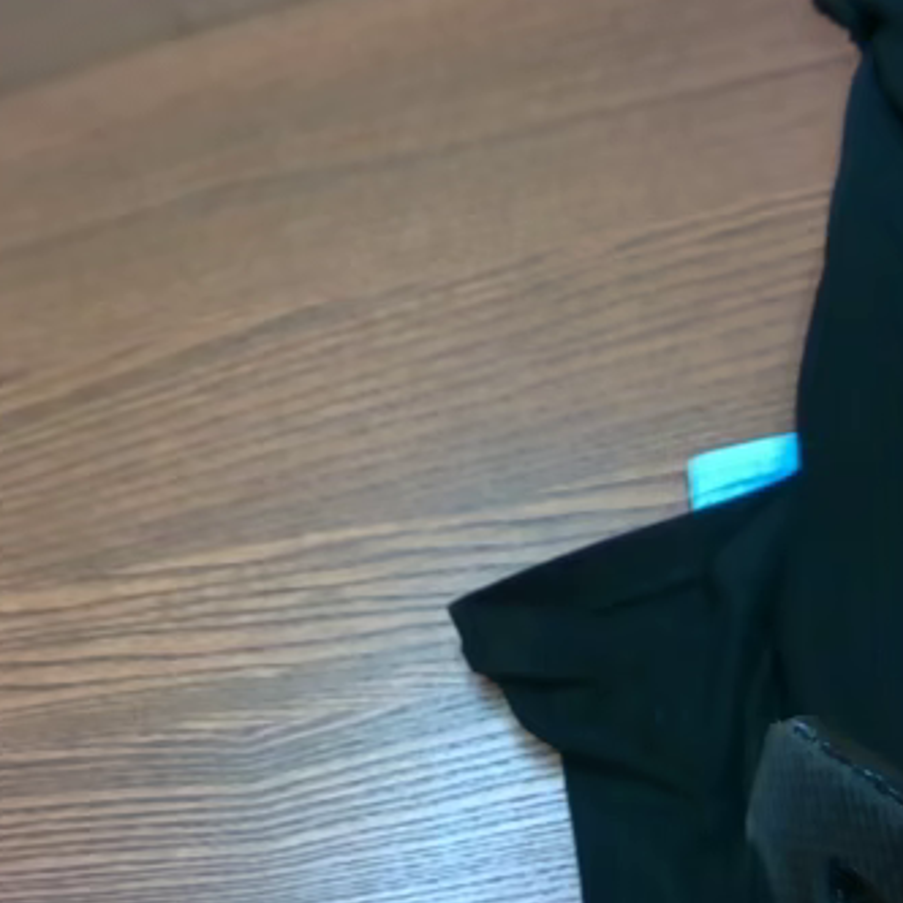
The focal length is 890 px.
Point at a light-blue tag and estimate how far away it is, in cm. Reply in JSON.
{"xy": [738, 466], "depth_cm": 32.2}
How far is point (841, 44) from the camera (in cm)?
43.3
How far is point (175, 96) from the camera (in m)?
0.534
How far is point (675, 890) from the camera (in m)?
0.251
